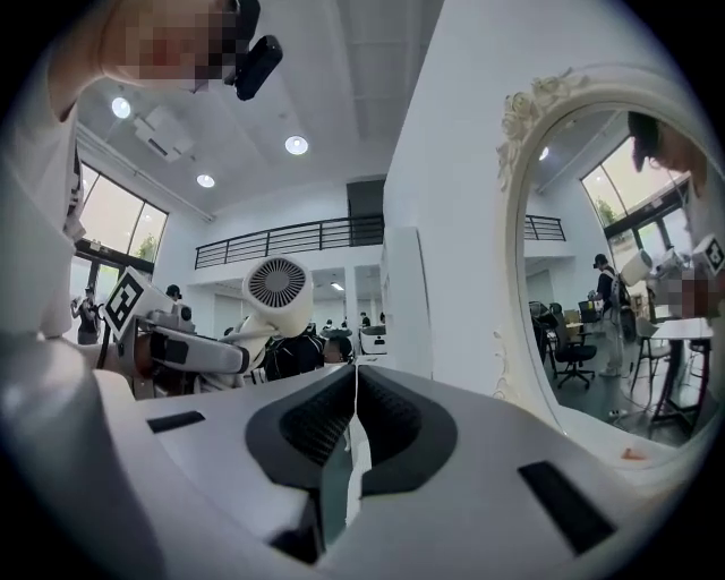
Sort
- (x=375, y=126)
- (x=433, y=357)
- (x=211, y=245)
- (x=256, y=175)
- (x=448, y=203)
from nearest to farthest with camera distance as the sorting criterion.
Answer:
1. (x=448, y=203)
2. (x=433, y=357)
3. (x=375, y=126)
4. (x=256, y=175)
5. (x=211, y=245)

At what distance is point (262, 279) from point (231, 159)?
582.4 centimetres

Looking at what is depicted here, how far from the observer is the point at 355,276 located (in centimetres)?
373.5

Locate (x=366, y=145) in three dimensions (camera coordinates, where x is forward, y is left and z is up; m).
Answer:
(3.762, -0.139, 3.646)

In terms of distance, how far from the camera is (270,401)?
56 mm

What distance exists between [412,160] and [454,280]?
40.77 inches

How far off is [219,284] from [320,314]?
3494mm

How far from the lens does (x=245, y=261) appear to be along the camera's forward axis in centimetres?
430.1

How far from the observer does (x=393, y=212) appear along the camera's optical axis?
7.716 feet

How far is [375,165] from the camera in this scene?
13.865ft

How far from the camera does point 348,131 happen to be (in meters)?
3.399

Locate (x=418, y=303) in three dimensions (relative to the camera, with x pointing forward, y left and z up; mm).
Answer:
(1173, -407, -132)

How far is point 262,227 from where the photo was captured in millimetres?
4512

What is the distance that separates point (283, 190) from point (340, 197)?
75.54 inches

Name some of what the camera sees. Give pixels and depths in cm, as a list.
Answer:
- hair dryer (278, 289): 15.5 cm

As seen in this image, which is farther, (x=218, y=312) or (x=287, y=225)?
(x=218, y=312)

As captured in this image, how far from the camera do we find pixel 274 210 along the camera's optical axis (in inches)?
179.76

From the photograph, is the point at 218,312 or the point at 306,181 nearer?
the point at 306,181
